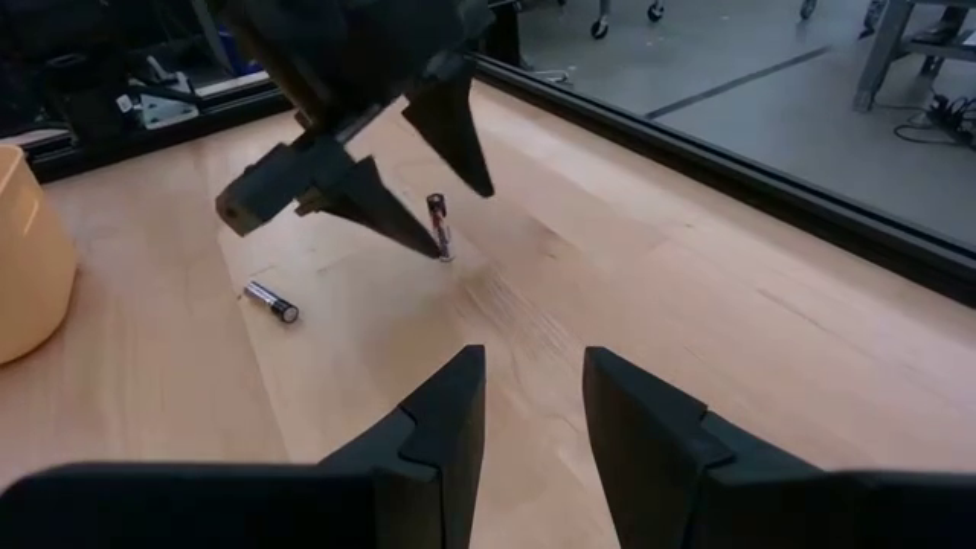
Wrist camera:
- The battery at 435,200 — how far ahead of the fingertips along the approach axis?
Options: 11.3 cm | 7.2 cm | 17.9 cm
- 17.9 cm
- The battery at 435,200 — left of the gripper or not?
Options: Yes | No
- Yes
